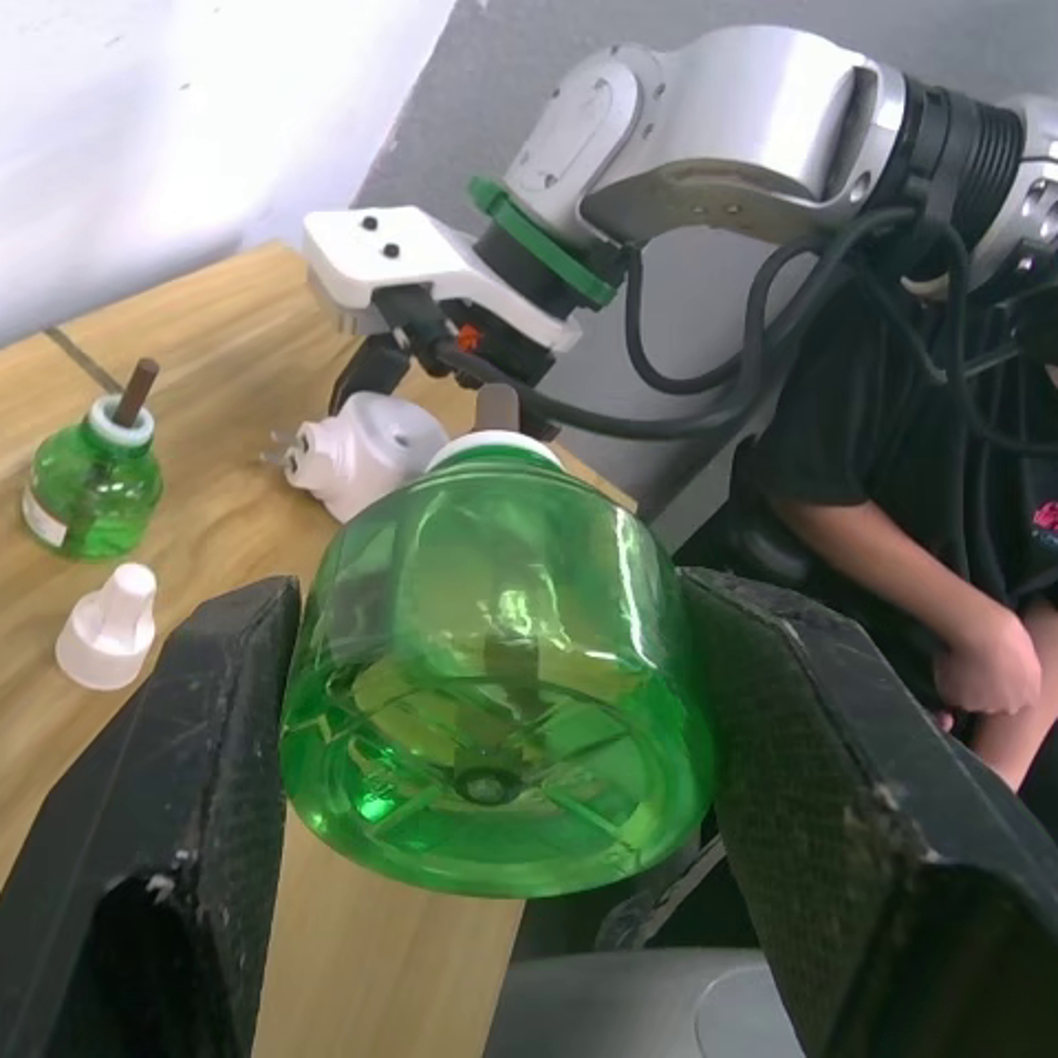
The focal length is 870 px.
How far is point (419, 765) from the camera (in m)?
0.09
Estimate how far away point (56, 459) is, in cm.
31.2
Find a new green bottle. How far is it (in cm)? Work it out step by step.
Pixel: (93, 490)
Edge pixels: (38, 452), (155, 504)
Size in pixels = sqrt((155 - 38)^2 + (504 - 452)^2) = 128 px
Physical size ≈ 4.5 cm
Distance = focal length * physical size / size in pixels = 870 * 4.5 / 128 = 30.6 cm
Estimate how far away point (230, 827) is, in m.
0.07
